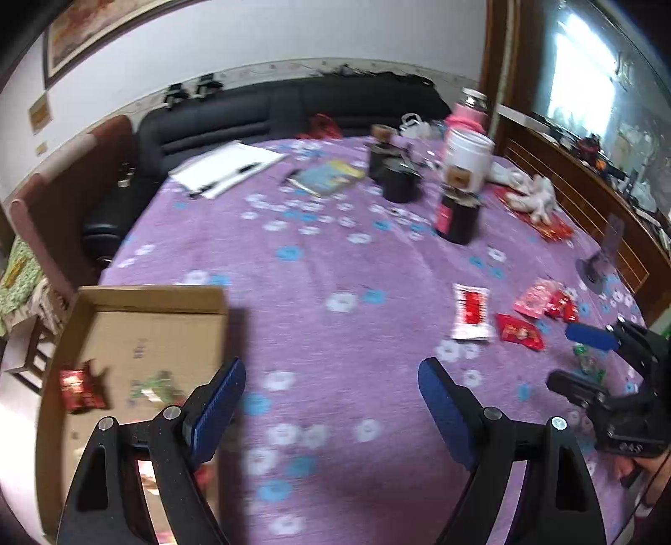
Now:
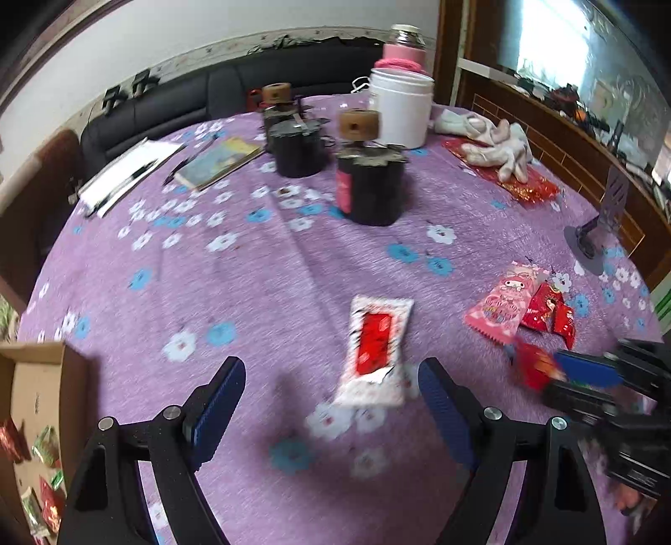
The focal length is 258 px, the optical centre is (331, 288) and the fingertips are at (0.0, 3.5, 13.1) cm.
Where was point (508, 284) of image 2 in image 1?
[537, 288]
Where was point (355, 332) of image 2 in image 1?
[460, 300]
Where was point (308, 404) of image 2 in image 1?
[436, 339]
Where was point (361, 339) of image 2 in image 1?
[464, 304]
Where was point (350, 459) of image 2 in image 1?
[461, 375]
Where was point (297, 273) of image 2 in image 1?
[420, 265]
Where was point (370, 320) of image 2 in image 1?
[469, 295]
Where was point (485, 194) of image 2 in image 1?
[523, 231]
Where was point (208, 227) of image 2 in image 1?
[342, 225]
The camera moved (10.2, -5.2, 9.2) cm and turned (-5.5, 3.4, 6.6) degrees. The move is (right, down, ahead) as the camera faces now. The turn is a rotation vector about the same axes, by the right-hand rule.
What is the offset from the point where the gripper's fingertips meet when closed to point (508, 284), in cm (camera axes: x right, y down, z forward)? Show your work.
In image 1: (537, 288)
Lens distortion: too large to triangulate
Estimated depth ≈ 16.0 cm
Right of the camera ≈ 13.2 cm
Down from the camera ≈ -0.3 cm
Offset = (right, down, depth) - fingertips = (13.2, -0.3, 16.0) - (0.0, 3.5, 13.1) = (13.2, -3.8, 2.9) cm
Between the fingers? no
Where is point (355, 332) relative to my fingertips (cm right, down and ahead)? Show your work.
In image 1: (460, 300)
Lens distortion: too large to triangulate
Estimated depth ≈ 15.2 cm
Right of the camera = (x - centre x) × depth / focal length = (355 - 331) × 15.2 / 258 = 1.4 cm
Down from the camera = (y - centre y) × depth / focal length = (332 - 288) × 15.2 / 258 = 2.6 cm
Offset = (right, down, depth) - fingertips = (1.4, 2.6, 15.2) - (0.0, 3.5, 13.1) = (1.4, -0.9, 2.1) cm
Between the fingers? no
